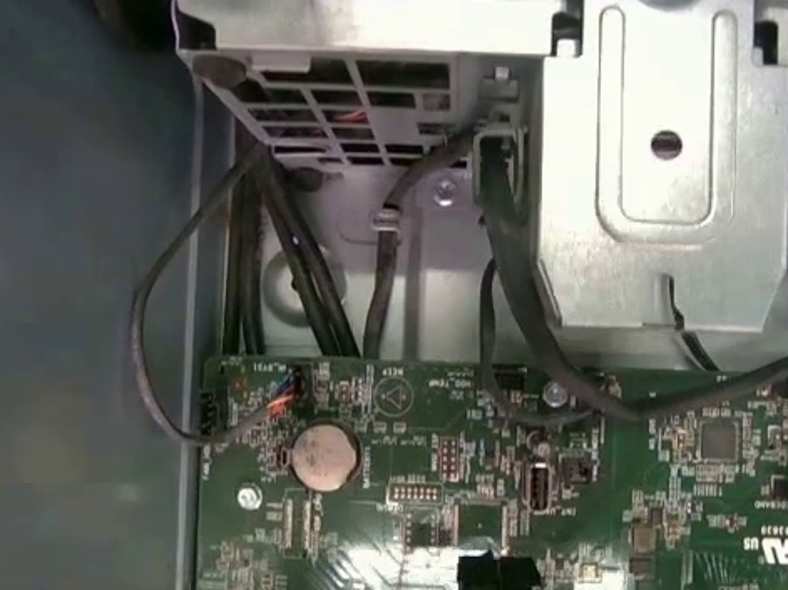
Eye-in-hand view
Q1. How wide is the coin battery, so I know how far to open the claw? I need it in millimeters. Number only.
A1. 20

